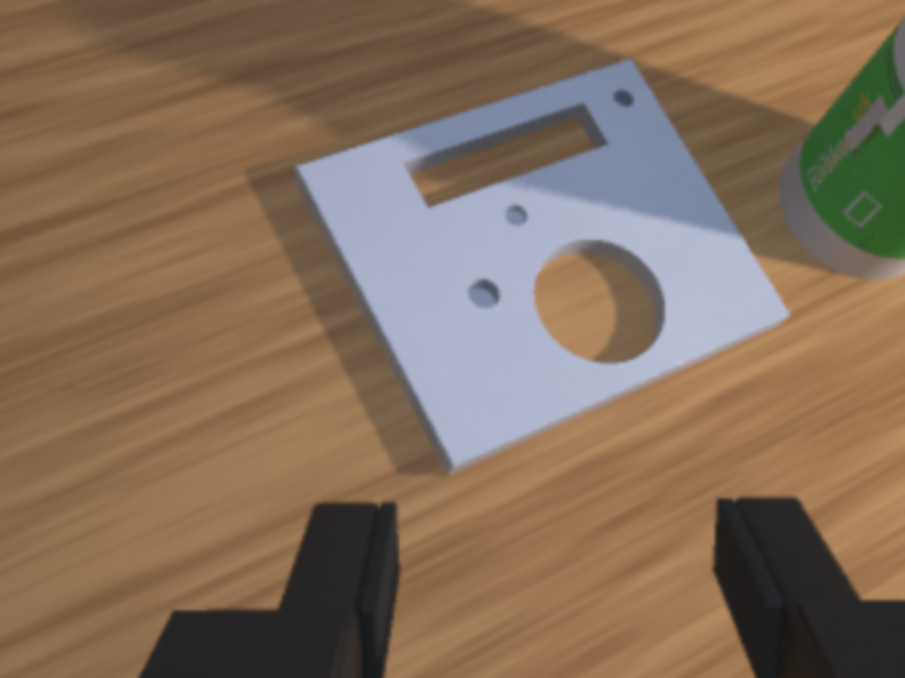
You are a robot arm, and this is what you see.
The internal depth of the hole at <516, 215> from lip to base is 0.3 cm.
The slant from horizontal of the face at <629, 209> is 0 degrees.
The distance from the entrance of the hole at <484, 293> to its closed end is 0.6 cm.
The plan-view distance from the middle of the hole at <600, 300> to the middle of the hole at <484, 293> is 3.5 cm.
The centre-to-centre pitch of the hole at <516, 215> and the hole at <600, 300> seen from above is 3.6 cm.
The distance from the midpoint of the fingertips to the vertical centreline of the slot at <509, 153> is 15.8 cm.
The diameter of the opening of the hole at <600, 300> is 4.1 cm.
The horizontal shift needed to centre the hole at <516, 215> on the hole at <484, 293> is 2.9 cm.
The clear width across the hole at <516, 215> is 0.7 cm.
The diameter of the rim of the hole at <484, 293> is 0.9 cm.
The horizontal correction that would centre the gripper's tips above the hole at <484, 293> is 10.9 cm.
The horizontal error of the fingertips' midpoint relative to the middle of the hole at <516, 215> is 13.7 cm.
